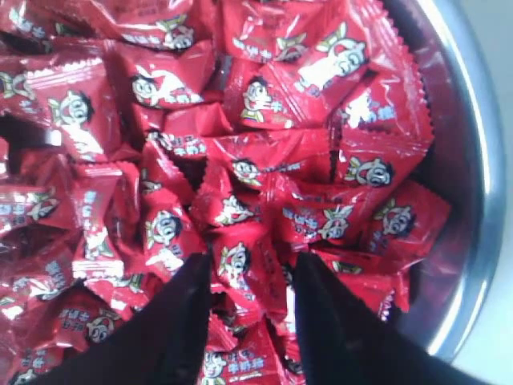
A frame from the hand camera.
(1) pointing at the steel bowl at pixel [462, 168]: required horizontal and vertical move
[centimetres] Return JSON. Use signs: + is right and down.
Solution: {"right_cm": 6.4, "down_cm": -3.1}
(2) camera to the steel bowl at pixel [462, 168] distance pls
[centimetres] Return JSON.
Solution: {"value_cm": 12.3}
